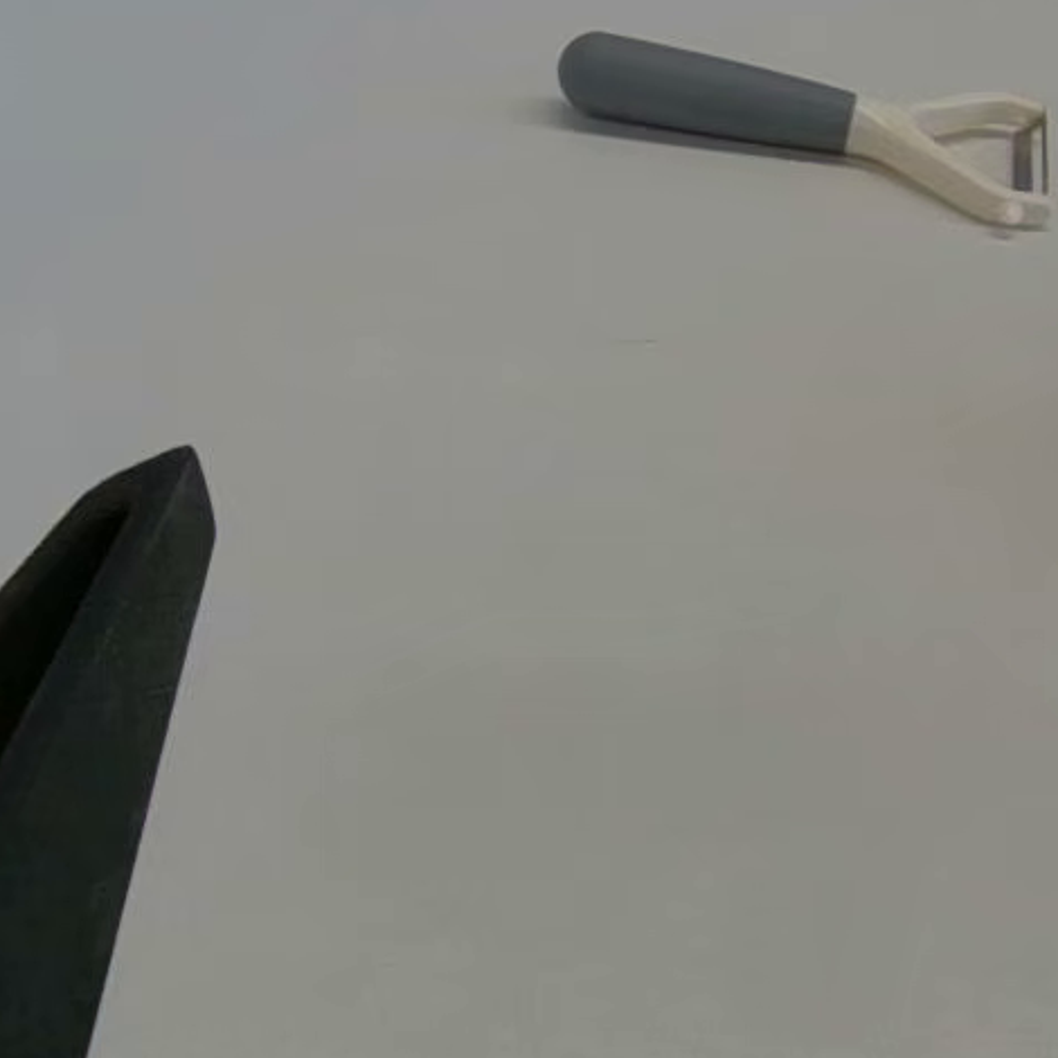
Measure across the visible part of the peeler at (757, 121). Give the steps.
Actual span ≈ 14.2 cm
Edges: (563, 92), (1046, 166)
Span in pixels = √((1046 − 563)² + (166 − 92)²) = 489 px
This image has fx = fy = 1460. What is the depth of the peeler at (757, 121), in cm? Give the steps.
Depth = focal length × actual span / span in pixels = 1460 × 14.2 / 489 = 42.4 cm
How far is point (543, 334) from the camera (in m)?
0.34
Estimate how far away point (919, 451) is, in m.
0.31
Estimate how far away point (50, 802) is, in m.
0.09
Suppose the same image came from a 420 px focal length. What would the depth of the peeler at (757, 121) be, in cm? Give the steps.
Depth = focal length × actual span / span in pixels = 420 × 14.2 / 489 = 12.2 cm
